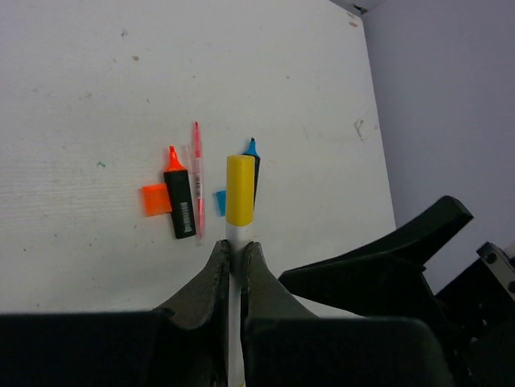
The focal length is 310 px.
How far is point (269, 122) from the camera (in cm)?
46.1
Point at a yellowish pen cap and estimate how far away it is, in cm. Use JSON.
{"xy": [238, 207], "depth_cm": 13.5}
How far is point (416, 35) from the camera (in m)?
0.675
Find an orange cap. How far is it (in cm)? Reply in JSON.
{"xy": [156, 199], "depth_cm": 32.4}
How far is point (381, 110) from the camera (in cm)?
74.4
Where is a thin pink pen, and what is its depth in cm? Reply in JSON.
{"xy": [199, 168], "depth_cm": 36.6}
